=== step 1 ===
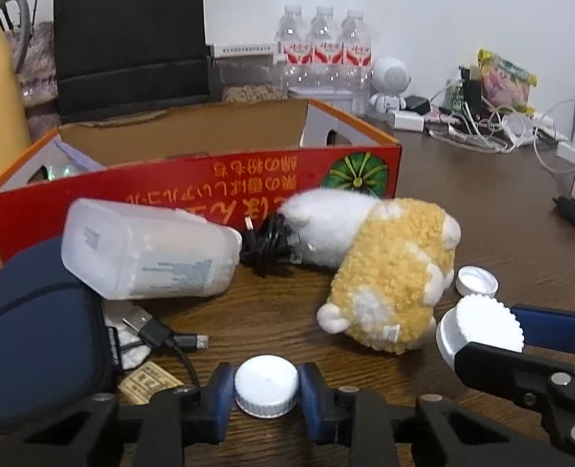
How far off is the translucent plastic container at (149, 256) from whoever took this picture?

17.3 centimetres.

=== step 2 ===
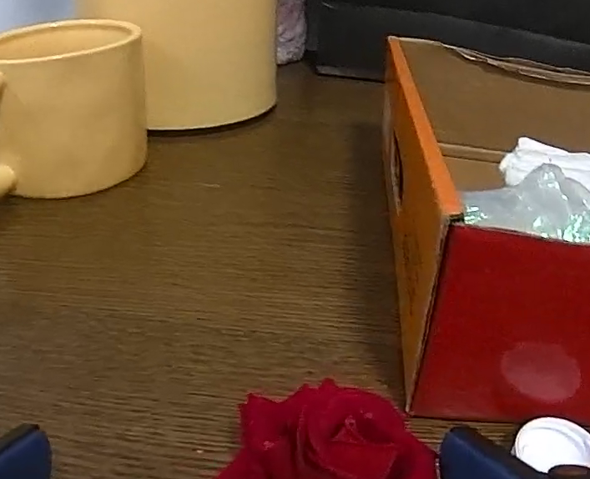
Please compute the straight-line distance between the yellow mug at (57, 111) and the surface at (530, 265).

22.9 centimetres.

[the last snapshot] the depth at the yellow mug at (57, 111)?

28.2 centimetres.

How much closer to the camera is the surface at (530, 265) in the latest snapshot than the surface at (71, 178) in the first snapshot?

7.2 centimetres.

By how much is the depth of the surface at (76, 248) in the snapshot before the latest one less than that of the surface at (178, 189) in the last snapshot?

14.5 centimetres.

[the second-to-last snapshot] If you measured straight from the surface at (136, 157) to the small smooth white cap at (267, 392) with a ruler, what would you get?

39.6 centimetres.

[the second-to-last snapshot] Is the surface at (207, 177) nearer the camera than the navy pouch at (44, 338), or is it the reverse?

The navy pouch at (44, 338).

